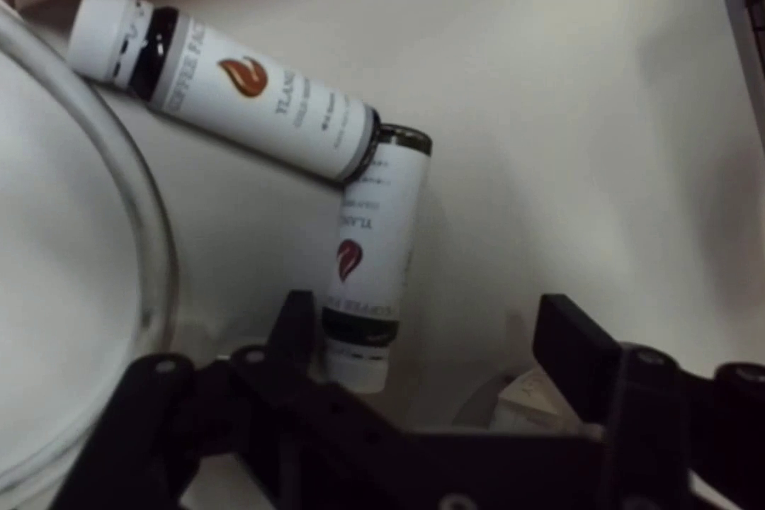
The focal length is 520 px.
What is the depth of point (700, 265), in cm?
26.1
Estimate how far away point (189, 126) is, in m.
0.14
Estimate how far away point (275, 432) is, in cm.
10.2
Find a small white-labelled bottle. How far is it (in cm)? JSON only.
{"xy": [147, 50], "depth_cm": 12.0}
